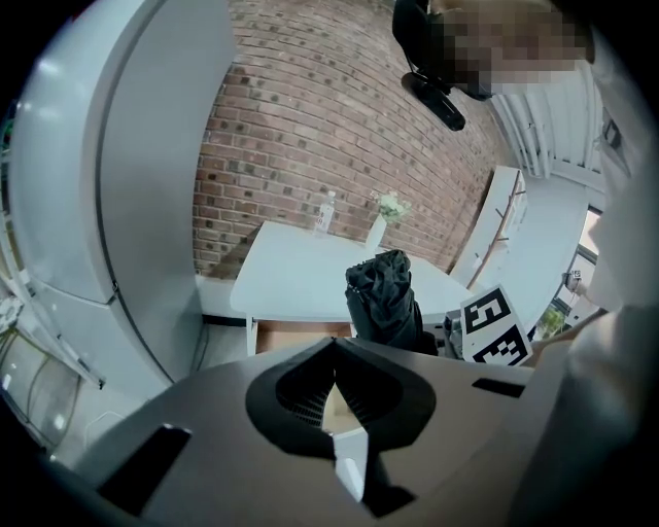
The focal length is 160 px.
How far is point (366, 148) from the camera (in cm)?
69.8
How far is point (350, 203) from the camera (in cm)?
82.6
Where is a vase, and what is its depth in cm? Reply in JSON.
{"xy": [376, 233], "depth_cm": 78.8}
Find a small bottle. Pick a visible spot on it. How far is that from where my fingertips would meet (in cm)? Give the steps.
Where the fingertips would meet: pixel (340, 334), depth ~ 11.0 cm
Small bottle: pixel (323, 220), depth ~ 69.5 cm
Ahead = object depth - fingertip depth = 69.5 - 11.0 = 58.5 cm
Right of the fingertips ~ -3.4 cm
Down from the fingertips ~ -24.6 cm
Straight-line distance = sqrt(ahead**2 + right**2 + down**2) = sqrt(58.5**2 + (-3.4)**2 + (-24.6)**2) = 63.6 cm
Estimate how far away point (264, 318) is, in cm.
34.4
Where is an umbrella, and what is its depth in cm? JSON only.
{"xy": [385, 313], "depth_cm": 15.1}
